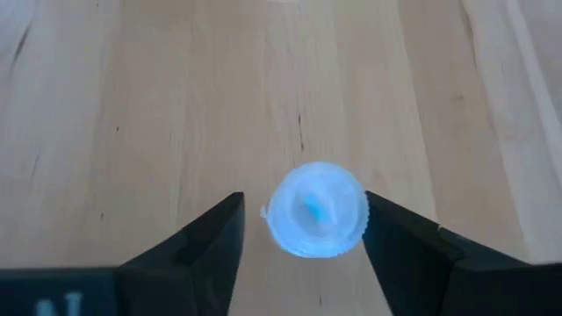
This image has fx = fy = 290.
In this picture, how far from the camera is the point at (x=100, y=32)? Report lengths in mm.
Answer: 177 mm
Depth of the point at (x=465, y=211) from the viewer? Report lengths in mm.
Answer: 158 mm
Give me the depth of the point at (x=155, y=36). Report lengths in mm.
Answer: 179 mm
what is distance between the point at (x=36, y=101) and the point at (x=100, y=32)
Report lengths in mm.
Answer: 56 mm
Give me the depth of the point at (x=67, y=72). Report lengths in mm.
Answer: 167 mm
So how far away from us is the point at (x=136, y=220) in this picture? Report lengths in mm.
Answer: 144 mm
